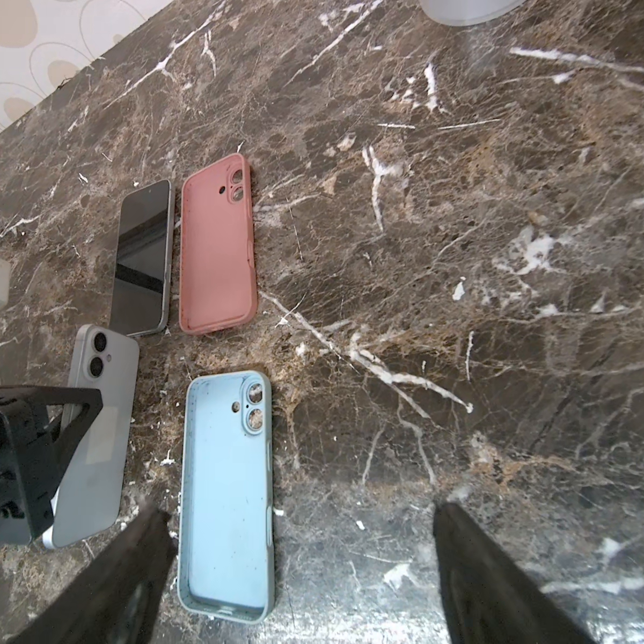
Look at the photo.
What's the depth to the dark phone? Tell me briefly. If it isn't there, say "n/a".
Roughly 350mm.
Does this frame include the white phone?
yes
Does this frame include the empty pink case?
yes
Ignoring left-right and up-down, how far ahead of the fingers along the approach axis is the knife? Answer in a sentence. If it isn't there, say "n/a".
n/a
